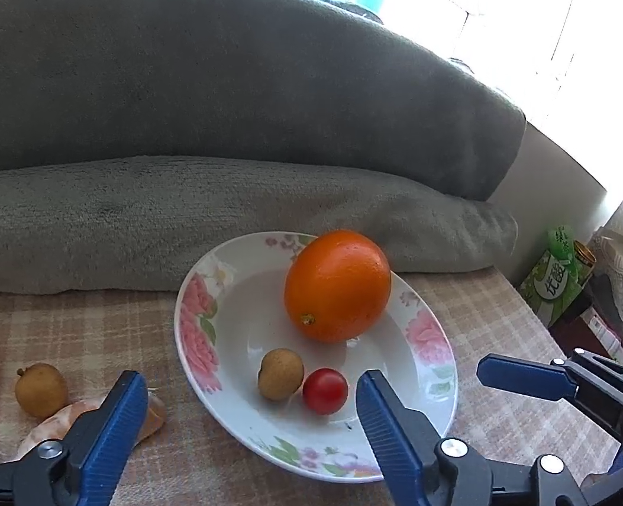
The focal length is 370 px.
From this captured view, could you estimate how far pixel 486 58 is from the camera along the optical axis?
1.246m

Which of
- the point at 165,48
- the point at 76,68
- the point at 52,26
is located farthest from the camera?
the point at 165,48

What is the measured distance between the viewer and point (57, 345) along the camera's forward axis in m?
0.163

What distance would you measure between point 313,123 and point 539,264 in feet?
2.070

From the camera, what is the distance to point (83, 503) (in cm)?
5.0

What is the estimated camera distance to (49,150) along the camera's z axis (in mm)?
172

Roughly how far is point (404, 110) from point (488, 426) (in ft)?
0.846

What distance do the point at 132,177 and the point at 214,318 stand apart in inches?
3.80

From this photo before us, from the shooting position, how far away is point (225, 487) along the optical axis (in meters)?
0.145

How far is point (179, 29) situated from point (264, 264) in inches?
6.38

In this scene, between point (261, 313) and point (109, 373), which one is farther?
point (261, 313)

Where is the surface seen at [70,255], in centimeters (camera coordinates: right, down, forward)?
(-13.3, 0.0, 17.1)

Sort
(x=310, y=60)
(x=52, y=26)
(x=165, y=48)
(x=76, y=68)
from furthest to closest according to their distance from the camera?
(x=310, y=60)
(x=165, y=48)
(x=76, y=68)
(x=52, y=26)

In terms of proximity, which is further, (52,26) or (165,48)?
(165,48)

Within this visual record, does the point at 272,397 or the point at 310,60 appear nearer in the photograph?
the point at 272,397

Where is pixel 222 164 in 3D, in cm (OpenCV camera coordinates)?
(-5.7, -5.8, 22.9)

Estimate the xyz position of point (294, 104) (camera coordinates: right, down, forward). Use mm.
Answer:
(-9, -103, 239)

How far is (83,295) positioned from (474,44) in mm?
1524

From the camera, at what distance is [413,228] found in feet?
1.050

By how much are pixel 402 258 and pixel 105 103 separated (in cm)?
26.6

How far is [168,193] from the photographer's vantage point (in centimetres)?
20.4

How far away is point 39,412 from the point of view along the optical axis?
0.119 m

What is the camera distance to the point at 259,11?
0.185m
